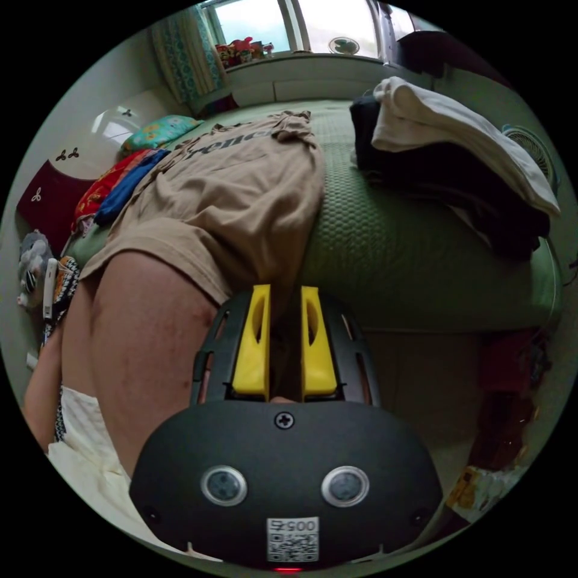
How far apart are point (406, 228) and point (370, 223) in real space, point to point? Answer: Approximately 0.039 m.
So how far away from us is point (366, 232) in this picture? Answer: Approximately 0.149 m.
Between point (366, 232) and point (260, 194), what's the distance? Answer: Approximately 0.134 m.
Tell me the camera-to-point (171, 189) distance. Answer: Approximately 0.259 m.
